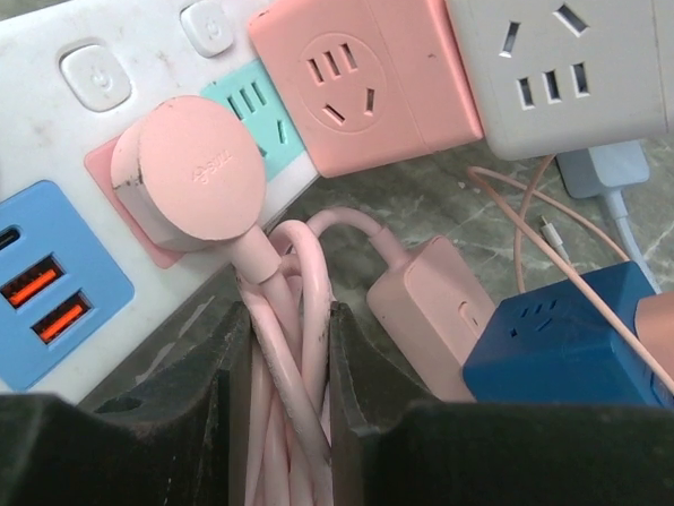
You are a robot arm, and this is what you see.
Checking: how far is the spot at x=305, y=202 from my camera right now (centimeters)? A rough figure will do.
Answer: 25
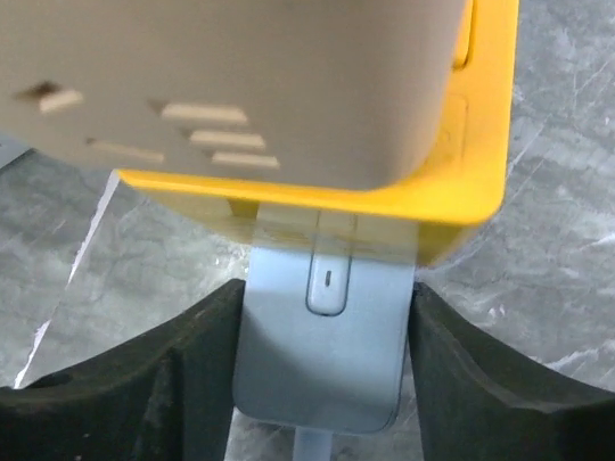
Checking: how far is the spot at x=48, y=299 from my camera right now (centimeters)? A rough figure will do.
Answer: 17
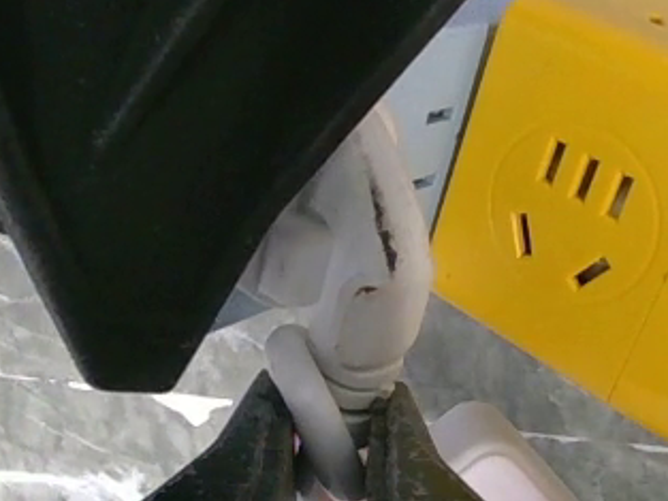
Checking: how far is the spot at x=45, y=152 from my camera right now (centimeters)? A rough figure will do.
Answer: 9
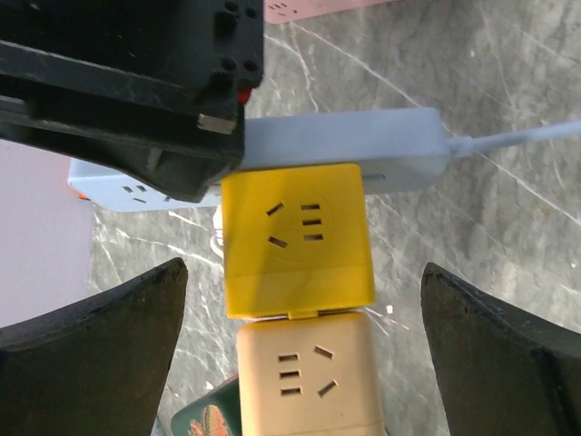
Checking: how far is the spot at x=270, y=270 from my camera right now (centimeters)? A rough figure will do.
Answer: 15
